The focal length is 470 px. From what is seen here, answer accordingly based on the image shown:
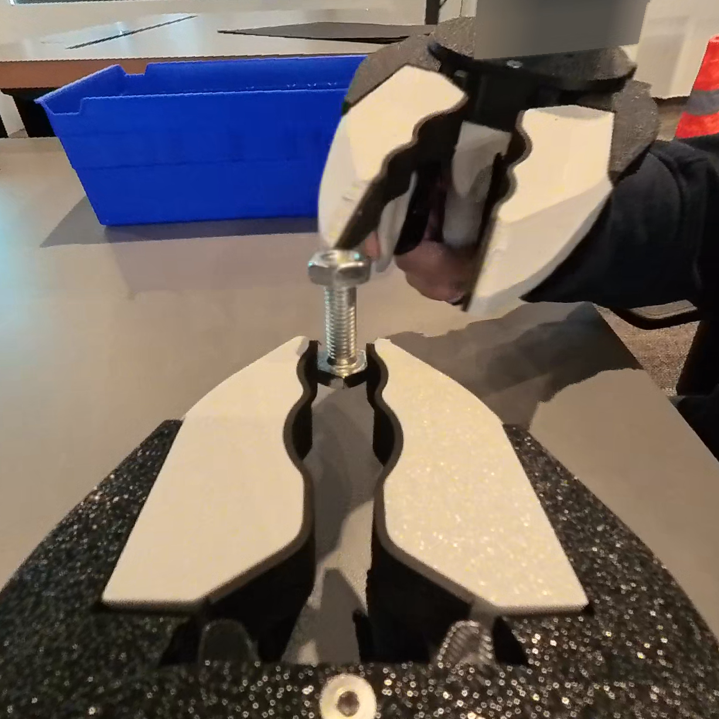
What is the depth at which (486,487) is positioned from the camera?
8.1 centimetres

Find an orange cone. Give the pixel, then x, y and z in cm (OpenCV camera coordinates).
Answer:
[708,89], at (92.6, -71.6, 132.6)

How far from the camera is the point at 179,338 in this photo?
0.294 m

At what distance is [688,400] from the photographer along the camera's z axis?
27.3 centimetres

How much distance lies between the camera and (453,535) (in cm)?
7.2

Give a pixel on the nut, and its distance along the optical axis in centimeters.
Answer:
(341, 366), 12.4 centimeters

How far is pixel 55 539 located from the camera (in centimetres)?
6.8

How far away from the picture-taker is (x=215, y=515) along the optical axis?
0.074 meters

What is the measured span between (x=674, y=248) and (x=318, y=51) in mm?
613

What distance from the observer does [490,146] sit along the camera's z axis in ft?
0.605

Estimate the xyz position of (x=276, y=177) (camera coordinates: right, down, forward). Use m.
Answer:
(-0.073, -0.156, 0.413)

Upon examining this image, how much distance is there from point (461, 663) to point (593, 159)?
0.438 feet

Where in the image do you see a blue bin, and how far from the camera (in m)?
(206, 156), 0.392 m

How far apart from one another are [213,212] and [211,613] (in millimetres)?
421

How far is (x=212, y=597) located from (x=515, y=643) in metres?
0.040

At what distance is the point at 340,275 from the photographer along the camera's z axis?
0.359ft

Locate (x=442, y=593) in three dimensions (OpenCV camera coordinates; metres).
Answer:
(0.011, 0.033, 0.065)
